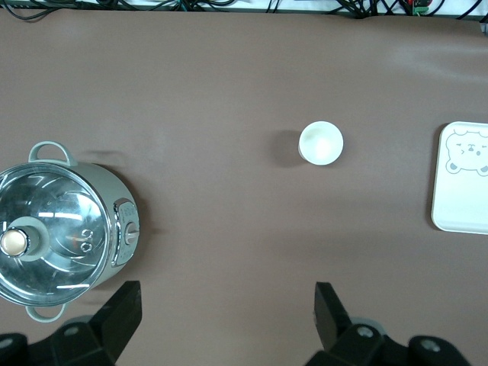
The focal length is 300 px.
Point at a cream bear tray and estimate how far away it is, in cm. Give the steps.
Pixel: (460, 203)
Opposite edges: (459, 121), (459, 231)
Size in the image = 231 - 121 = 110 px
Actual size ≈ 22.2 cm
Depth = focal length * actual size / size in the image = 300 * 22.2 / 110 = 60.5 cm
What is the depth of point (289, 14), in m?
0.595
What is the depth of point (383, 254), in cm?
60.7
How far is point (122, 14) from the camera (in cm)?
60.3
